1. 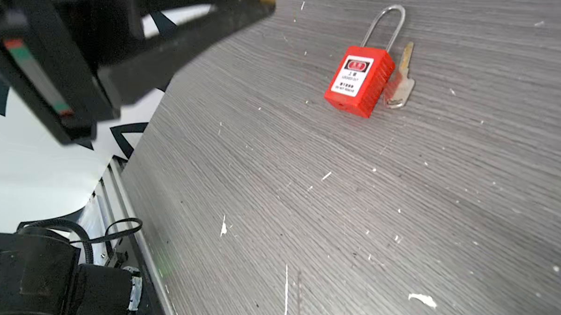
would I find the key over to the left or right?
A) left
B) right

B

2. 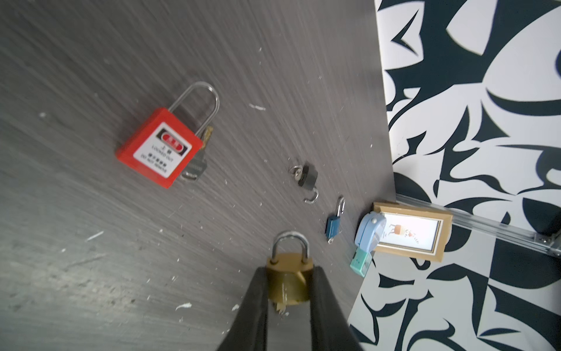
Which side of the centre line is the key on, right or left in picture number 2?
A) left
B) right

A

